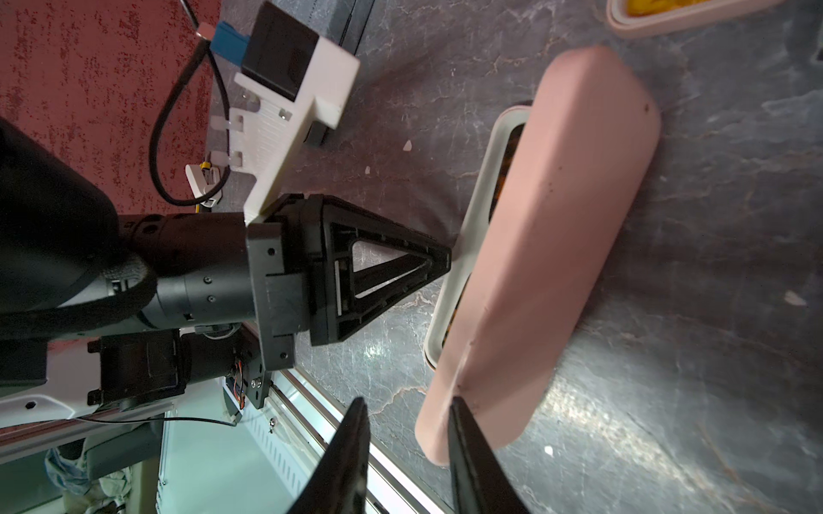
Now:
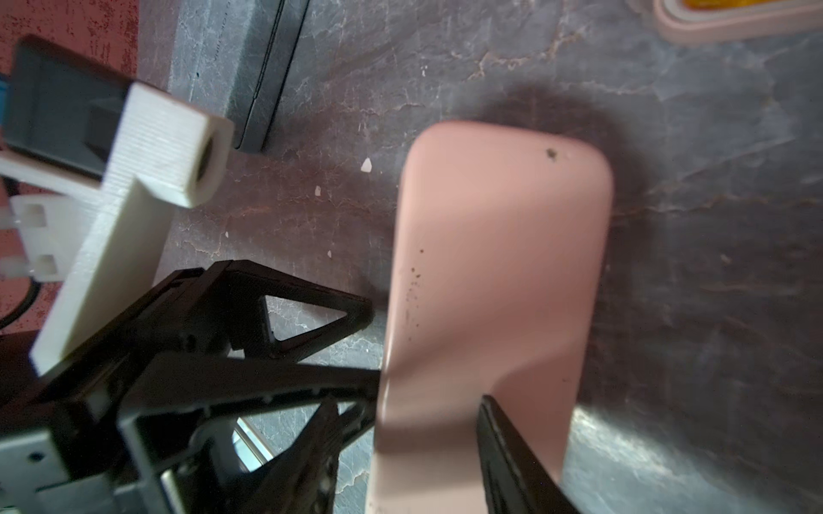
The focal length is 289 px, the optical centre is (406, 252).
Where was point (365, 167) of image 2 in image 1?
[407, 147]
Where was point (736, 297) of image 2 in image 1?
[671, 203]
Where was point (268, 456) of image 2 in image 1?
[317, 396]
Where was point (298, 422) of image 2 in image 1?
[346, 360]
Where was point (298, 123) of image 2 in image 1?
[352, 119]
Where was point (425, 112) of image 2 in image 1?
[453, 102]
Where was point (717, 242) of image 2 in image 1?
[657, 167]
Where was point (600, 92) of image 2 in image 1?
hidden
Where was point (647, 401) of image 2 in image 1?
[616, 286]
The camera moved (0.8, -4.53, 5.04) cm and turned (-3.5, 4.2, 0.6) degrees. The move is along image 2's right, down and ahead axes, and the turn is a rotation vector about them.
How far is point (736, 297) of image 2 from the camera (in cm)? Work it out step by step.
In image 1: (671, 203)
Lens distortion: small
Corrected for the turn = (671, 203) rotated by (3.5, -4.2, -0.6) degrees = (637, 186)
Parallax in y = 186 - 297 = -111 px
Pixels from centre = 186 - 252 = -66 px
Depth = (focal length * move down - pixels from centre * move ahead) / parallax = (289 * (-4.53) - (-66) * 5.04) / (-111) = (-1309.17 - (-332.64)) / (-111) = -976.53 / (-111) = 8.8 cm
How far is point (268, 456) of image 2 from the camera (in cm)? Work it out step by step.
In image 1: (317, 396)
Lens distortion: small, but non-square pixels can throw off triangulation
Estimated depth ~ 25.8 cm
